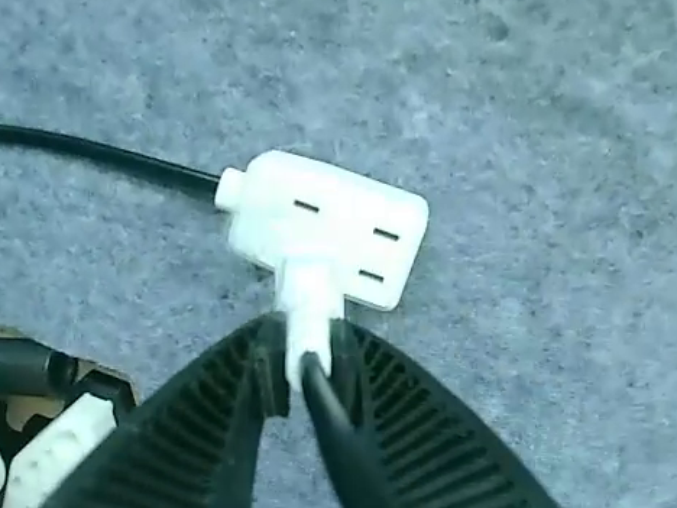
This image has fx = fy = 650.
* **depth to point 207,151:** 7 inches
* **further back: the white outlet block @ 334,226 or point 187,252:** point 187,252
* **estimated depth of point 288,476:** 8 inches
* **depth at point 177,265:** 8 inches
